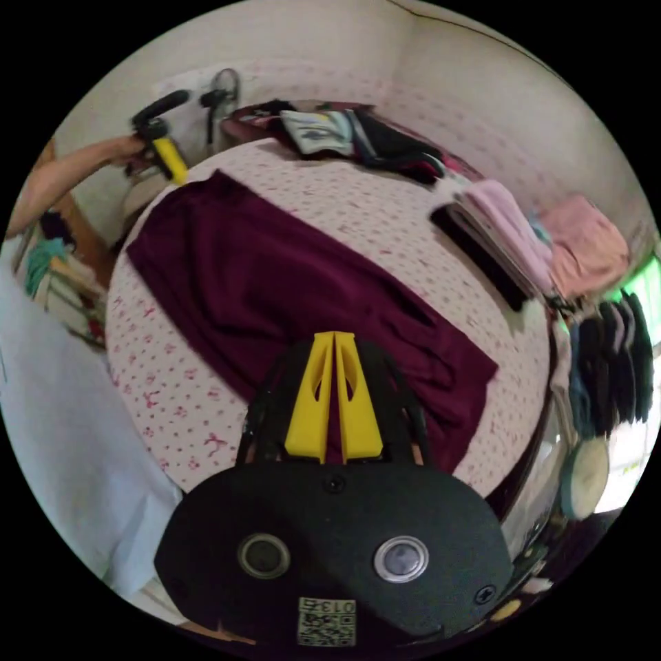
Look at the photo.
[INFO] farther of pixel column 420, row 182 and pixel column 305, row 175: pixel column 420, row 182
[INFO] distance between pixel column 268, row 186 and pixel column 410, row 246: 38.8 cm
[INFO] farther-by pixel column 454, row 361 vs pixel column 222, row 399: 7.3 cm
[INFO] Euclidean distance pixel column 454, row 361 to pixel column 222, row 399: 37.9 cm
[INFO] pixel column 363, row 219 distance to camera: 39.6 cm
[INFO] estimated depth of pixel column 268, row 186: 39.5 cm
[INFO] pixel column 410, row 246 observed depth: 39.2 cm
